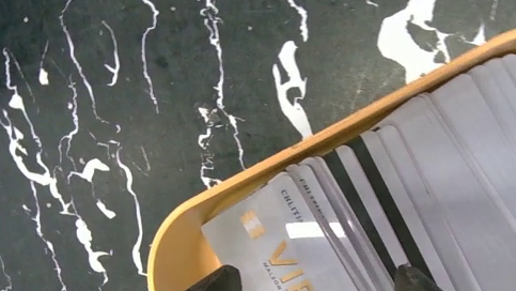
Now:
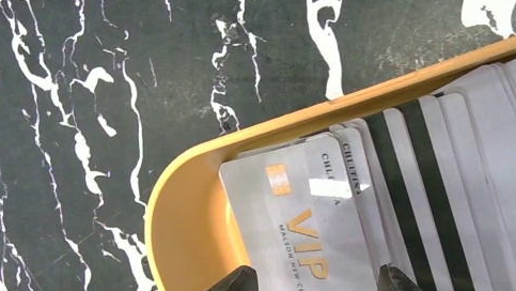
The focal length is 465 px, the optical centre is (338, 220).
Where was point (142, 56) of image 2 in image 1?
[134, 145]
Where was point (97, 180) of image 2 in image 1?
[100, 259]
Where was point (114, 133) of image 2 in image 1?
[114, 215]
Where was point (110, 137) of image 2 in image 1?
[110, 219]
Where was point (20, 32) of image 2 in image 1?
[17, 137]
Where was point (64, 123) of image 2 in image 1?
[64, 212]
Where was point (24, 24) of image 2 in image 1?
[20, 129]
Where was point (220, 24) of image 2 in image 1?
[202, 110]
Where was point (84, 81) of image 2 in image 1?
[82, 173]
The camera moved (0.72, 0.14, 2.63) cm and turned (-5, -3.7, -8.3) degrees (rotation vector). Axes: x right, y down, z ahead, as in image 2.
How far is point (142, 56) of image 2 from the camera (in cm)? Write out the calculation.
Same point in image 1: (134, 145)
Lens distortion: small
Without the rotation = (134, 145) rotated by (5, 3.7, 8.3) degrees = (181, 79)
Shift in x = 181 - 142 = 39 px
Pixels from centre = 181 - 338 = -157 px
Depth = (focal length · move right - pixels from centre · move ahead) / shift = (465 · 0.72 - (-157) · 2.63) / 39 = (334.8 - (-412.91)) / 39 = 747.71 / 39 = 19.2 cm
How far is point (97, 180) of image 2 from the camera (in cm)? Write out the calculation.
Same point in image 1: (100, 259)
Lens distortion: small
Without the rotation = (100, 259) rotated by (5, 3.7, 8.3) degrees = (137, 186)
Shift in x = 137 - 97 = 40 px
Pixels from centre = 137 - 338 = -201 px
Depth = (focal length · move right - pixels from centre · move ahead) / shift = (465 · 0.72 - (-201) · 2.63) / 40 = (334.8 - (-528.63)) / 40 = 863.43 / 40 = 21.6 cm
